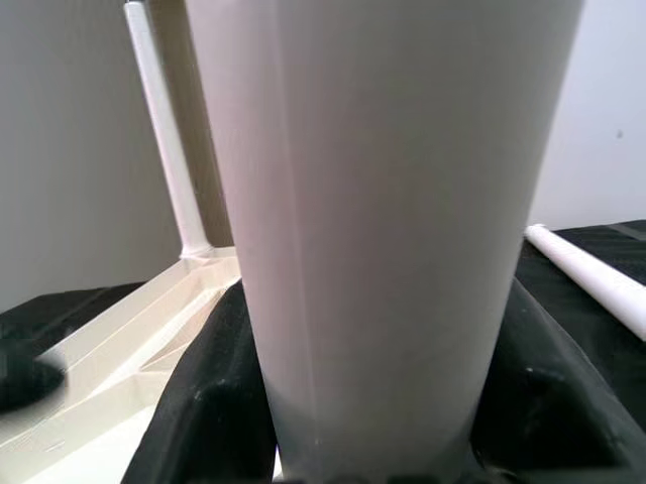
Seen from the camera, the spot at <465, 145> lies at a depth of 4.8 centimetres.
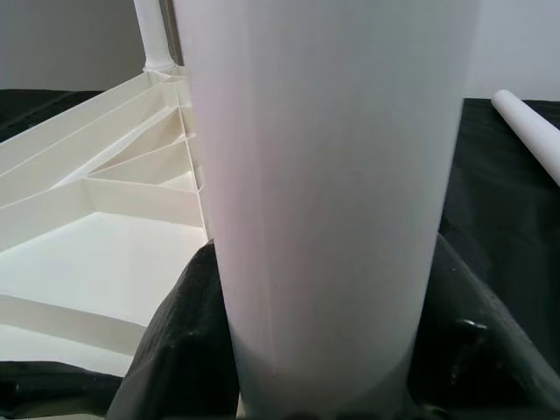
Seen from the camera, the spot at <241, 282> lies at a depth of 5.5 centimetres.
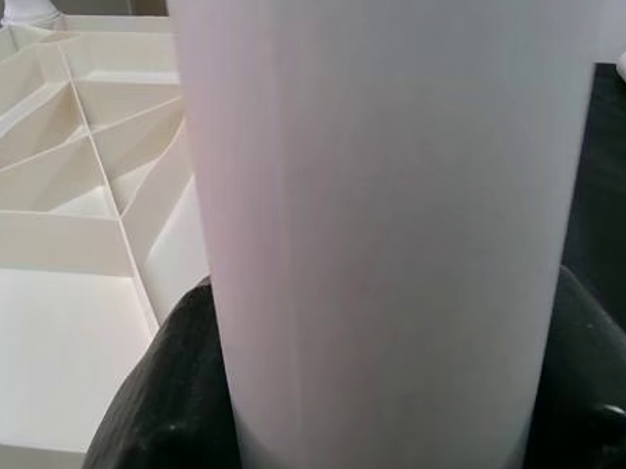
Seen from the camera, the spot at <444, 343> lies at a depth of 5.2 centimetres.
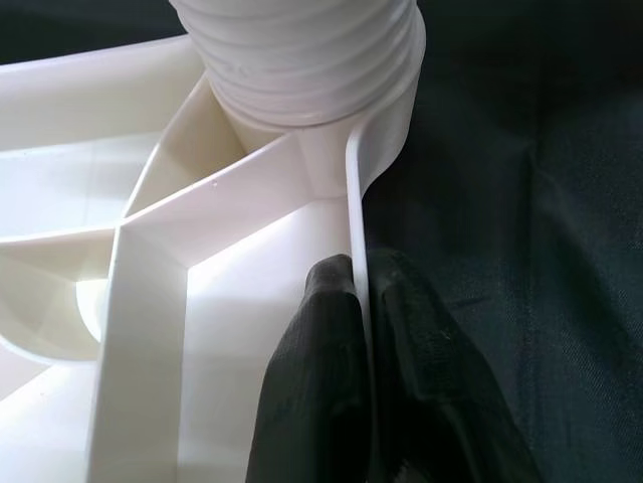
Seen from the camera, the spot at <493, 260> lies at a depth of 12.8 centimetres.
